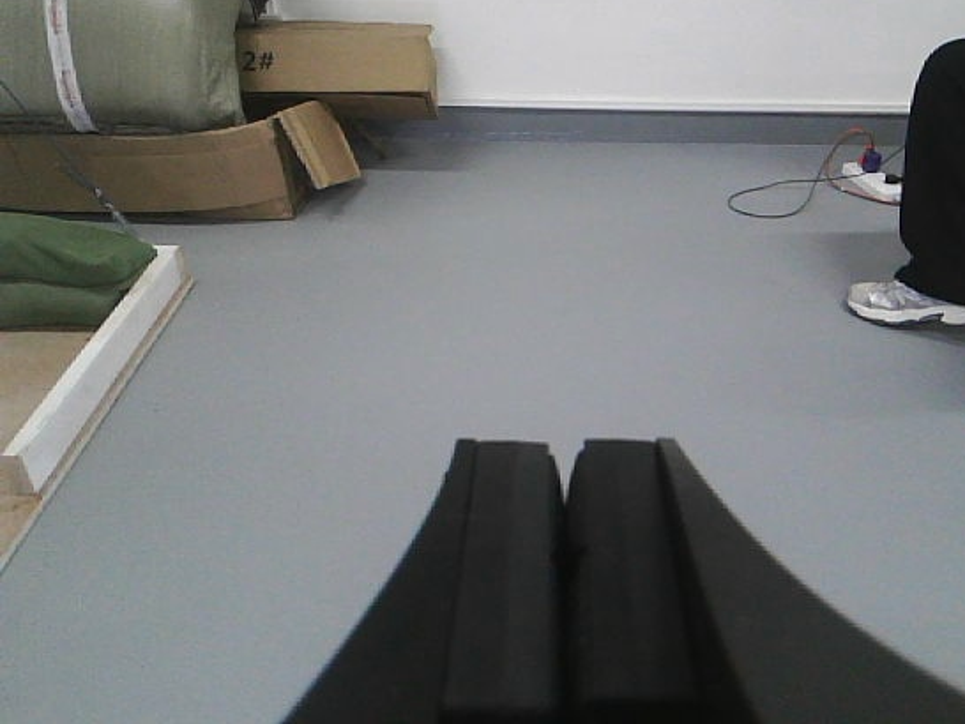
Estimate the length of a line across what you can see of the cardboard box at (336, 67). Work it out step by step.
Real span ≈ 24.1 cm
Edges: (335, 111), (338, 23)
Span in the image = sqrt((338 - 335)^2 + (111 - 23)^2) = 88 px
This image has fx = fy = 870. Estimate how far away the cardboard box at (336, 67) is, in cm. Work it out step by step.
Distance from the camera = focal length * real span / span in the image = 870 * 24.1 / 88 = 238.3 cm
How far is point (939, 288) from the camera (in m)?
1.801
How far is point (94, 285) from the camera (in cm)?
170.4
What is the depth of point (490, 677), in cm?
8.3
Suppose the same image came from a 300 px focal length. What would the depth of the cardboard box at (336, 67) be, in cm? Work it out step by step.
Distance from the camera = focal length * real span / span in the image = 300 * 24.1 / 88 = 82.2 cm
